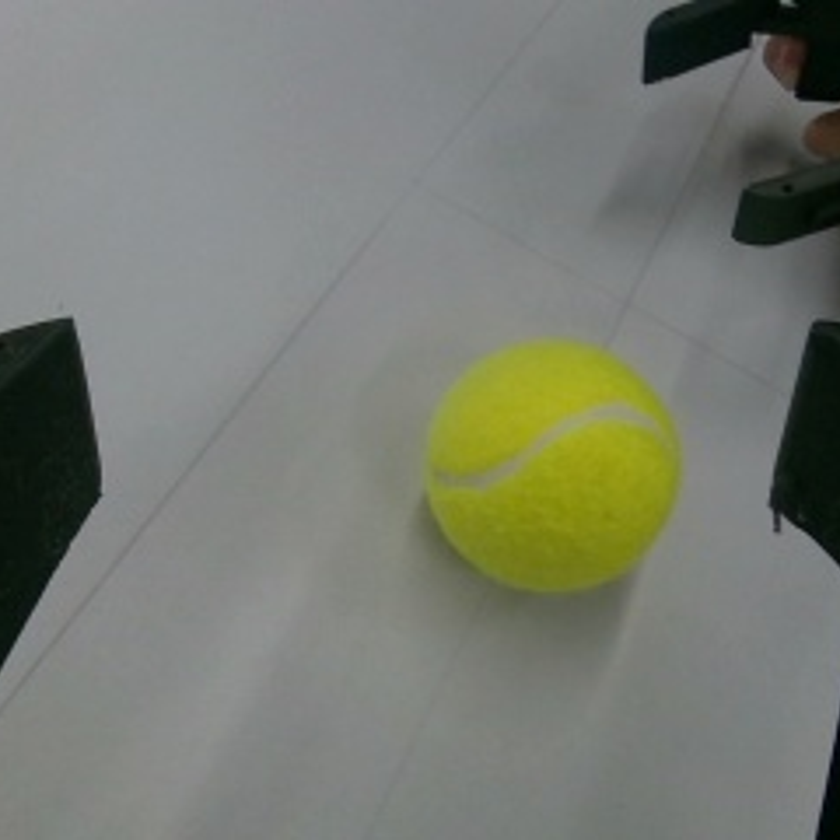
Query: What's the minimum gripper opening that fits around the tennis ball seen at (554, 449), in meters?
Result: Just about 0.062m.
